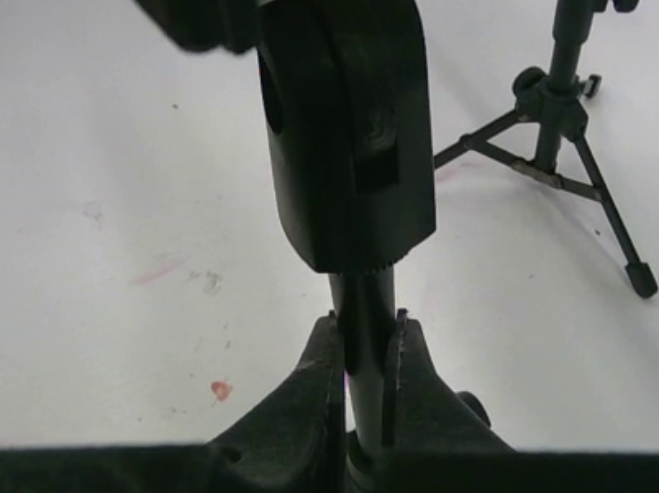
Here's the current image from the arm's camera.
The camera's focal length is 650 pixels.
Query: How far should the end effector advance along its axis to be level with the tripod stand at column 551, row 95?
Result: 21.4 cm
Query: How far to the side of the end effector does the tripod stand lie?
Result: right 9.1 cm
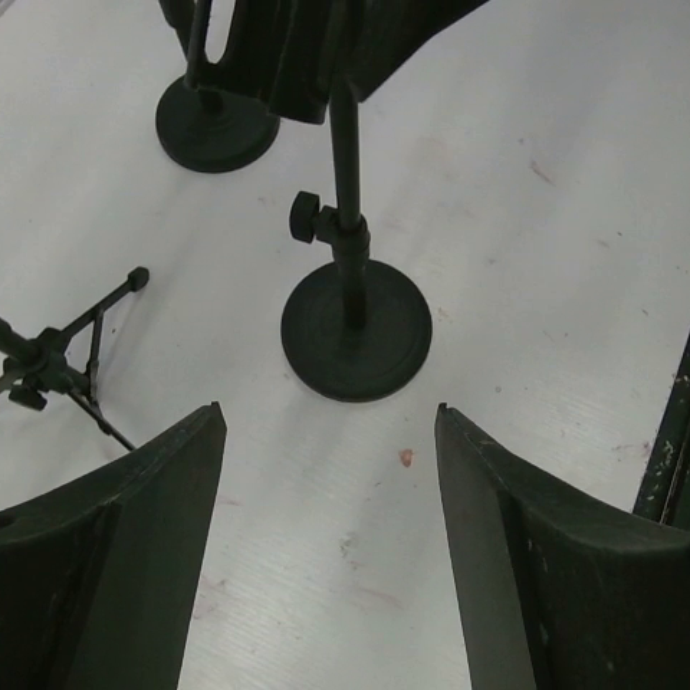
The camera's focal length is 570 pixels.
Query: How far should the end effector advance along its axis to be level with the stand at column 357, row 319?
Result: 19.9 cm
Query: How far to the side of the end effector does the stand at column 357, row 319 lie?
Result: right 0.9 cm
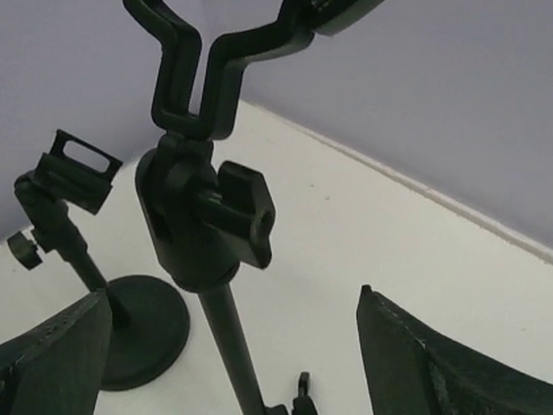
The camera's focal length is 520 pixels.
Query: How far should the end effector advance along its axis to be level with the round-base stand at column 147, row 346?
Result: 13.4 cm
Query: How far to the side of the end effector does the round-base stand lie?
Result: left 8.5 cm
